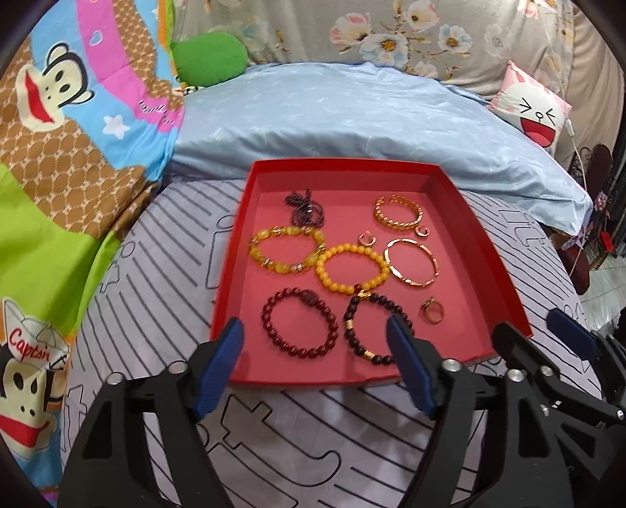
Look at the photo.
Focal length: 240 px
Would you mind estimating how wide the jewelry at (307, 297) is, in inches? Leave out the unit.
2.1
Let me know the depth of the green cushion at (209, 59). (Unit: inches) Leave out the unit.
24.8
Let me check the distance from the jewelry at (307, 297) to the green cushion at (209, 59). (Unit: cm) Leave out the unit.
97.4
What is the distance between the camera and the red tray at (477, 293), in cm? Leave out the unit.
20.3
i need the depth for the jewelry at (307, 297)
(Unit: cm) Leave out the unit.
20.2
